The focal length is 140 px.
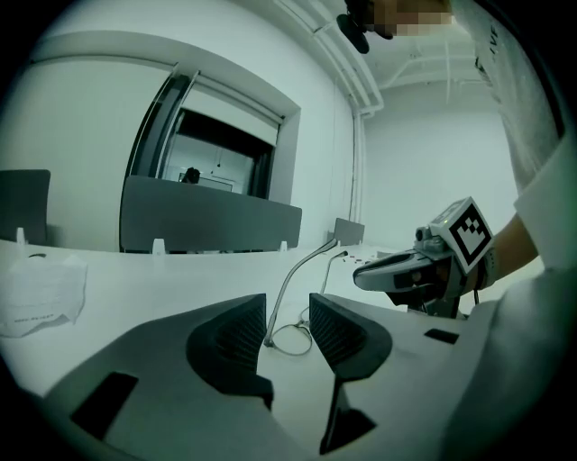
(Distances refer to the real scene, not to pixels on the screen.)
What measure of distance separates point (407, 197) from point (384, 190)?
0.317m

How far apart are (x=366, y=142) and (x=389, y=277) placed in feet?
7.609

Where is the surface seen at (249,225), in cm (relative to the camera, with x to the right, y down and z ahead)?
(-18.4, -1.4, 61.2)

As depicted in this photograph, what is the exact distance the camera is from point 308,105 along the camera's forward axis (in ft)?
3.035

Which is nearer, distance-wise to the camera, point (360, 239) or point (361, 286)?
point (361, 286)

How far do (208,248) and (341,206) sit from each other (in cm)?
136.1

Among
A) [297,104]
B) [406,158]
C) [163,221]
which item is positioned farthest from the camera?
[406,158]

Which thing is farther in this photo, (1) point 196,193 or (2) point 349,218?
(2) point 349,218

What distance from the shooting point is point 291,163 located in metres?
0.892

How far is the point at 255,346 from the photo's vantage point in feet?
0.245

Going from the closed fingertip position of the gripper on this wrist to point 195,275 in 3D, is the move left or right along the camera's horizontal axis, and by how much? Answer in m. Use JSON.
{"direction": "left", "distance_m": 0.269}

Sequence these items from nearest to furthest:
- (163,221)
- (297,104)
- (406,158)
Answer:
(163,221) < (297,104) < (406,158)

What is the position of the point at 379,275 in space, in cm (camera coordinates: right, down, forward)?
(11.7, 6.2, 15.4)

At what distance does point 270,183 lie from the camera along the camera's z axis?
1.040 metres

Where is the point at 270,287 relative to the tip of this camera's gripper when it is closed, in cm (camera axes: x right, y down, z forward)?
(-5.6, 10.2, 22.8)

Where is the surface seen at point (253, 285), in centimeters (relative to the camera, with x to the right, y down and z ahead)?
(-9.3, 15.0, 33.3)

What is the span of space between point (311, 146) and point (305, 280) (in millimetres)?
1014

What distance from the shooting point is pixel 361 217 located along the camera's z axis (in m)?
1.704

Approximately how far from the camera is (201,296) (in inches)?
9.46

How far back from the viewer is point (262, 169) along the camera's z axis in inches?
40.96

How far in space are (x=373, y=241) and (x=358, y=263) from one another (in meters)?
1.248

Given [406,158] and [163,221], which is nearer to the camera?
[163,221]

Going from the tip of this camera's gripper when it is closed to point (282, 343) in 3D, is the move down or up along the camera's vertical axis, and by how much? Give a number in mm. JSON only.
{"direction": "down", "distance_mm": 115}

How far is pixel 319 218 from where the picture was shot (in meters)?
1.152

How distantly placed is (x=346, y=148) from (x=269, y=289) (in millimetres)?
1796

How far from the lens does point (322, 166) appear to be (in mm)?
1115

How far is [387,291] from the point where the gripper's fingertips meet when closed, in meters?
0.128
